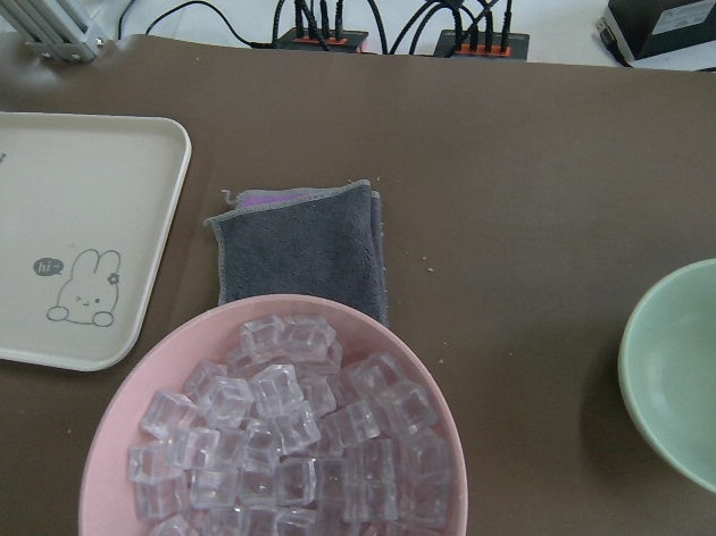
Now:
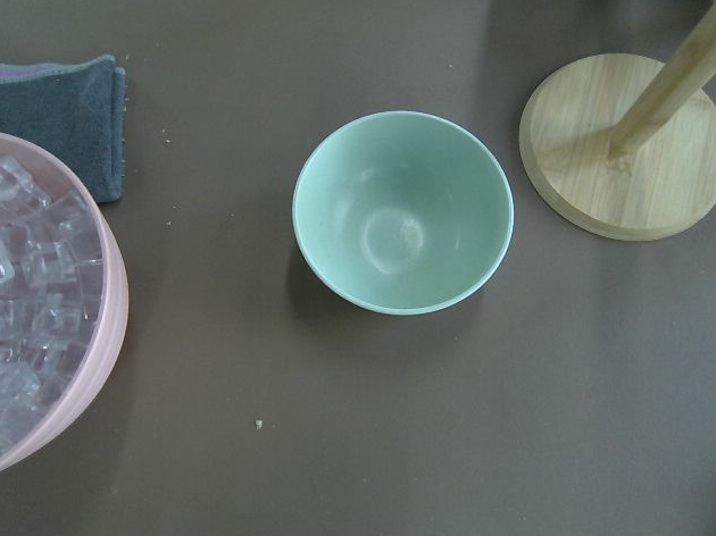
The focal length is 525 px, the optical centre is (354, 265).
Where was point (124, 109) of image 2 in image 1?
[381, 235]
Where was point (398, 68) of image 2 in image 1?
[680, 185]
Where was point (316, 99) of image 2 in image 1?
[589, 222]
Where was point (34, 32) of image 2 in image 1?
[281, 153]
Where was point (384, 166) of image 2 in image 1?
[701, 311]
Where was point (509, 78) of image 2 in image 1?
out of view
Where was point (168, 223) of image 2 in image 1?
[441, 361]
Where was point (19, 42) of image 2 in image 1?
[268, 164]
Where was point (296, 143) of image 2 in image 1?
[572, 272]
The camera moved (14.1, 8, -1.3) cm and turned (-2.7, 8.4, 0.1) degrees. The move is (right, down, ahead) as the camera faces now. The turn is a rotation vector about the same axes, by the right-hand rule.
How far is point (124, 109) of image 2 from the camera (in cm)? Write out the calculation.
Same point in image 1: (381, 235)
Lens distortion: small
Without the rotation = (381, 235) rotated by (2.7, -8.4, -0.1) degrees = (304, 210)
Parallax in x = 304 - 124 = 180 px
Pixels from centre = 304 - 354 = -50 px
Depth = (focal length × move right - pixels from centre × move ahead) / parallax = (525 × 14.1 - (-50) × (-1.3)) / 180 = (7402.5 - 65) / 180 = 7337.5 / 180 = 40.8 cm
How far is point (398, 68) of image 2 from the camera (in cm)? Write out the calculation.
Same point in image 1: (680, 185)
Lens distortion: small
Without the rotation = (680, 185) rotated by (2.7, -8.4, -0.1) degrees = (584, 166)
Parallax in x = 584 - 398 = 186 px
Pixels from centre = 584 - 354 = 230 px
Depth = (focal length × move right - pixels from centre × move ahead) / parallax = (525 × 14.1 - 230 × (-1.3)) / 186 = (7402.5 - (-299)) / 186 = 7701.5 / 186 = 41.4 cm
